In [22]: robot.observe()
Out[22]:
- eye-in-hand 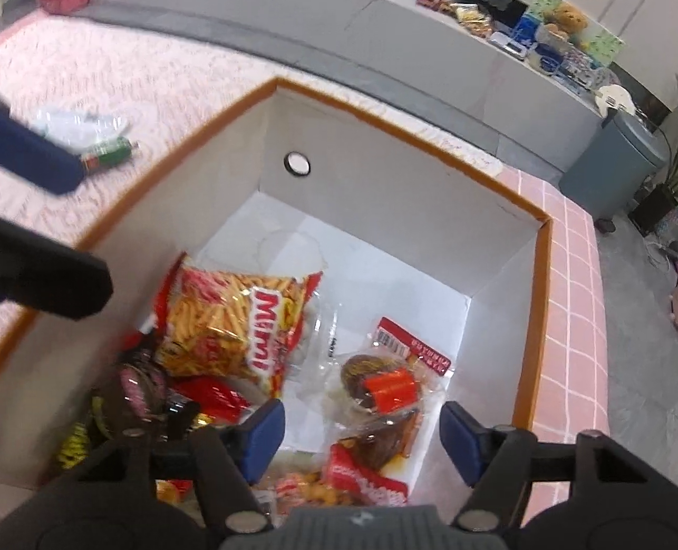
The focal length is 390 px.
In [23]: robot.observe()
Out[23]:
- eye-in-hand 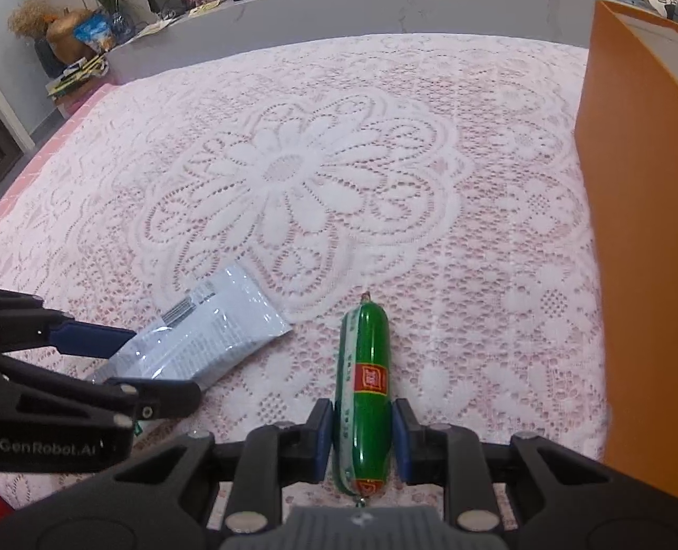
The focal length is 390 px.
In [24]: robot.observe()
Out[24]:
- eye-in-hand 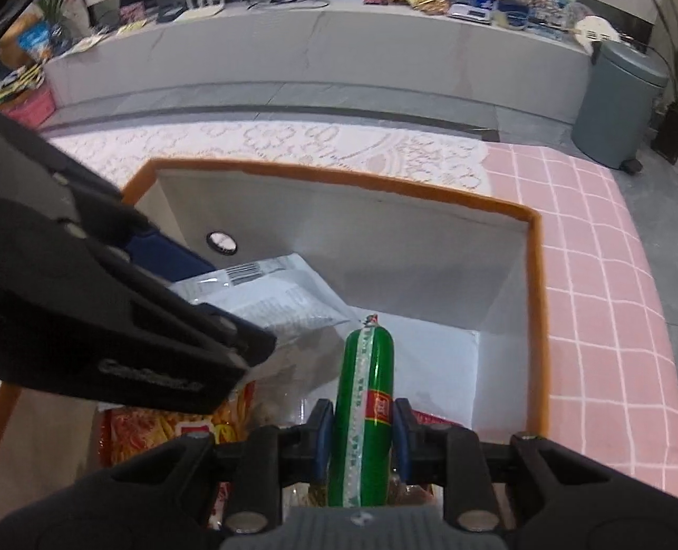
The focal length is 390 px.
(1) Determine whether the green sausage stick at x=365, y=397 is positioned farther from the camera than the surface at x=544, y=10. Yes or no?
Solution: No.
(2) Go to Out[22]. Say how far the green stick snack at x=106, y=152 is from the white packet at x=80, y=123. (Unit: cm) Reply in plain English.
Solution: Straight-line distance, the green stick snack at x=106, y=152 to the white packet at x=80, y=123: 8.3cm.
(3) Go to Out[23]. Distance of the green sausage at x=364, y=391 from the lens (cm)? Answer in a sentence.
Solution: The camera is separated from the green sausage at x=364, y=391 by 13.4cm.
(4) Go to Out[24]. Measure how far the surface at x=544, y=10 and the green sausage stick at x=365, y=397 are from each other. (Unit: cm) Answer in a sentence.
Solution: The real-world distance between the surface at x=544, y=10 and the green sausage stick at x=365, y=397 is approximately 142.1cm.
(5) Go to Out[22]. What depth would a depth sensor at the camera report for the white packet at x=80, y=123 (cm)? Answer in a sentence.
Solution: By my estimate, the white packet at x=80, y=123 is 32.0cm from the camera.
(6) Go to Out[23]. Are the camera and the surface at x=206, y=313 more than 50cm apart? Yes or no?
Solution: No.
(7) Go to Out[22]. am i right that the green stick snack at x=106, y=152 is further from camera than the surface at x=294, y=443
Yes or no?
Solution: Yes.
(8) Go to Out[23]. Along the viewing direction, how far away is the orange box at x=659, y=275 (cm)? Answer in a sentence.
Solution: Along the camera's viewing axis, the orange box at x=659, y=275 is 10.7cm out.
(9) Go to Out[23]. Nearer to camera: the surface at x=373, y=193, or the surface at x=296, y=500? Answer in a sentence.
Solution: Measured from the camera, the closer of the surface at x=373, y=193 and the surface at x=296, y=500 is the surface at x=296, y=500.
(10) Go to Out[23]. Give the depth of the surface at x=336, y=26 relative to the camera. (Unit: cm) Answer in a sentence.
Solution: The distance between the lens and the surface at x=336, y=26 is 126.3cm.
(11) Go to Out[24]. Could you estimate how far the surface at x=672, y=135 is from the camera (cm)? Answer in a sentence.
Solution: Looking through the camera, the surface at x=672, y=135 is about 99.0cm away.
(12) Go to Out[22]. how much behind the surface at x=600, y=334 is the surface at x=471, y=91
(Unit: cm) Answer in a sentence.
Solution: The front-to-back separation from the surface at x=600, y=334 back to the surface at x=471, y=91 is 89.2cm.
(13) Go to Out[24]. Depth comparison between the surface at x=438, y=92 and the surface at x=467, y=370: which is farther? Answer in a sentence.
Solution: Between the surface at x=438, y=92 and the surface at x=467, y=370, the object deeper in the scene is the surface at x=438, y=92.
